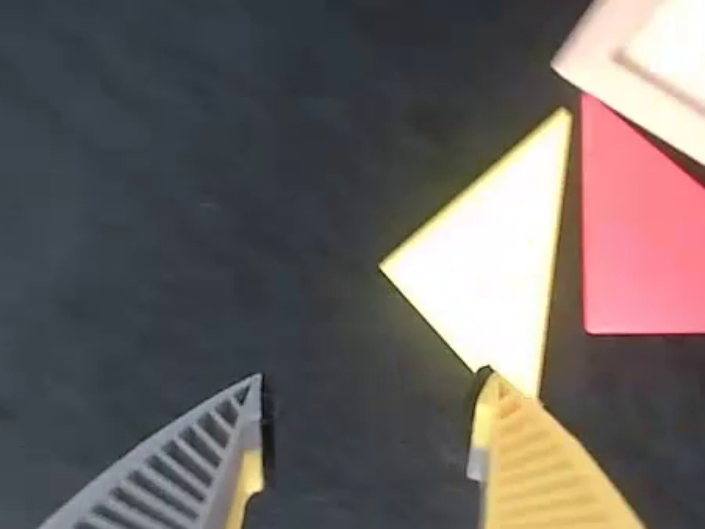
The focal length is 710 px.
Work out how much farther point (x=125, y=421) lies from the camera than point (x=563, y=518) does.
Around 0.169 meters
Determine the distance from point (x=579, y=202) to point (x=294, y=196).
Around 0.084 meters
How far away from the viewer does point (x=627, y=437) sit?
Around 0.218 meters
Quick one: depth of point (x=390, y=354)?
Around 0.229 meters
Does point (x=294, y=196) lie beyond 0.13 meters of the camera? Yes or no?
Yes
In this picture, how far from the camera is point (x=579, y=202)?
Around 0.204 meters
How far away does point (x=502, y=219) sit from the point where this was shot?
Around 0.210 meters
